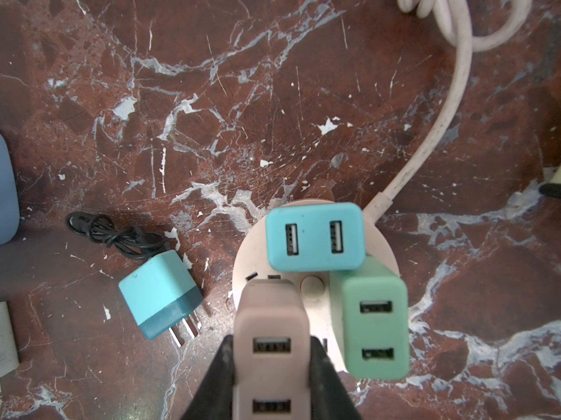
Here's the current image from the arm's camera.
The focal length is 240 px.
<question>How far from the spot at pixel (306, 264) is the spot at pixel (534, 117)? Give it in cm.</question>
<answer>around 17.5 centimeters</answer>
<question>How much distance separates the camera from the spot at pixel (195, 201)? Give it in cm.</question>
<answer>around 17.9 centimeters</answer>
<question>From where this photo was taken, how far away is the spot at pixel (306, 264)? Give it in cm.</question>
<answer>around 9.9 centimeters</answer>
<question>Does the spot at pixel (403, 155) sit beyond the 25 centimeters mark from the camera? Yes or no?</question>
<answer>no</answer>
